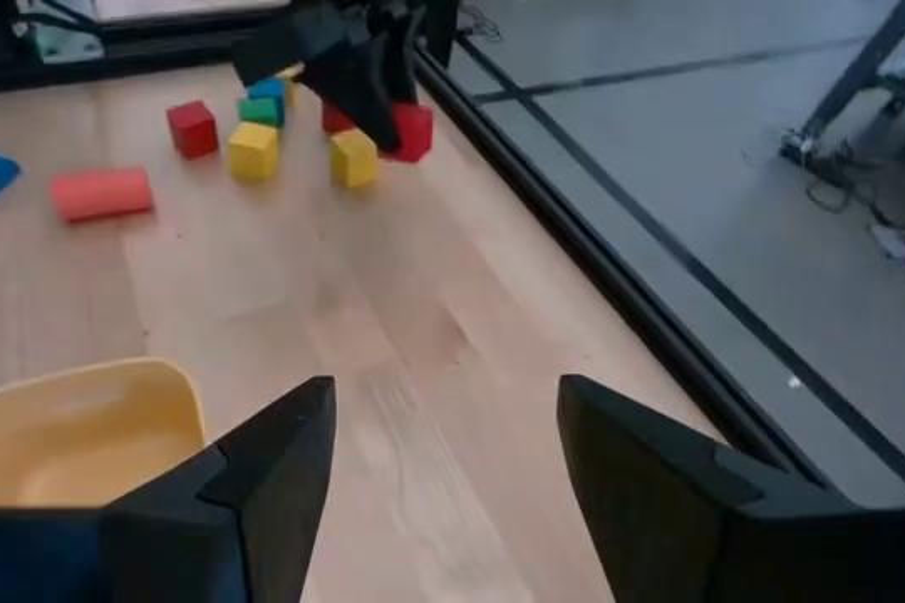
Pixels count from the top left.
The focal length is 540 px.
Which way should I slide the crop box to centre the yellow cube seen at (252,143), right or left? Answer: left
Is a small rightward camera yaw a good way to centre the red block seen at (193,124)? Answer: no
Suppose a robot drags the red block seen at (193,124) a little to the left. Relative to the image, is that toward the centre or away from the centre? Answer: away from the centre
